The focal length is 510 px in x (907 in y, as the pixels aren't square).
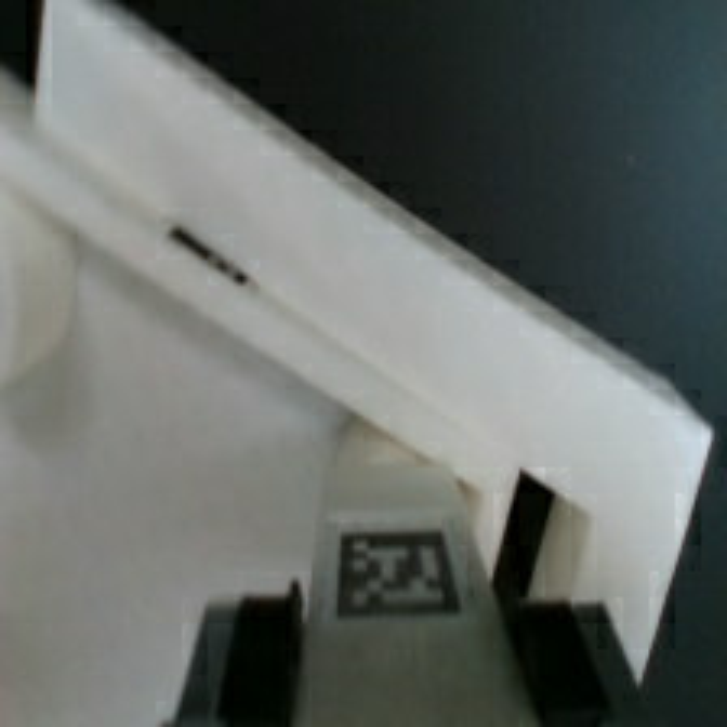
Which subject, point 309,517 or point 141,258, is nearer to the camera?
point 141,258

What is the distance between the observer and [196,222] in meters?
0.128

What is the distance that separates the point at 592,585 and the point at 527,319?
3.9 centimetres

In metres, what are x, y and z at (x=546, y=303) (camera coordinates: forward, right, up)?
(0.144, 0.050, 0.009)

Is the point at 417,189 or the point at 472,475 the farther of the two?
the point at 417,189

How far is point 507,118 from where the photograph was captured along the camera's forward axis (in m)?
0.140

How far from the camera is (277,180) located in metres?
0.124

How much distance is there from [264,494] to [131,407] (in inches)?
1.82

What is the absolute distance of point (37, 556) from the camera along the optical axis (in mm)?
174

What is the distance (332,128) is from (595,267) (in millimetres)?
76

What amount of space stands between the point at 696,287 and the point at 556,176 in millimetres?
40

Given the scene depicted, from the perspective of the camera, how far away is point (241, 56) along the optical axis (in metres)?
0.149

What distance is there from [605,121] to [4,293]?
0.532ft

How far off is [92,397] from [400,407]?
10.2 cm

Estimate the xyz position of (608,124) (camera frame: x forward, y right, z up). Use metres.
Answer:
(0.136, 0.063, 0.035)

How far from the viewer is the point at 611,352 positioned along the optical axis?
0.129 m

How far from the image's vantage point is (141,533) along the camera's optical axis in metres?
0.152

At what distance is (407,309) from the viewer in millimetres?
122

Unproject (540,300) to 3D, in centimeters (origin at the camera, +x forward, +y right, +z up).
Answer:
(14.1, 4.7, 0.9)

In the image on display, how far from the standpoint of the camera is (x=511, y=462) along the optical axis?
122 millimetres
